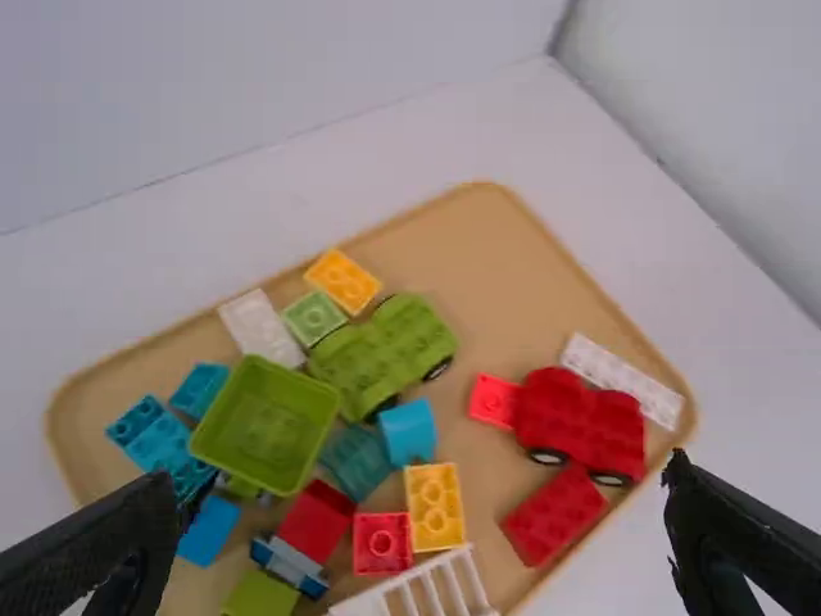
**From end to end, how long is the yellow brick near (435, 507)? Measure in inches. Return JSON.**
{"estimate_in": 1.9}

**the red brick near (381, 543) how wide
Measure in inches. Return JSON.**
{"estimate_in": 1.3}

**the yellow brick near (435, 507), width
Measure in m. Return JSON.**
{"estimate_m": 0.033}

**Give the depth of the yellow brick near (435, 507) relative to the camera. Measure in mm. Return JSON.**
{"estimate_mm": 297}

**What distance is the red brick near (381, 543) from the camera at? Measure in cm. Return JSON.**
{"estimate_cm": 28.2}

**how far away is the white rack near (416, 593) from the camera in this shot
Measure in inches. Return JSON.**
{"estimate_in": 11.0}

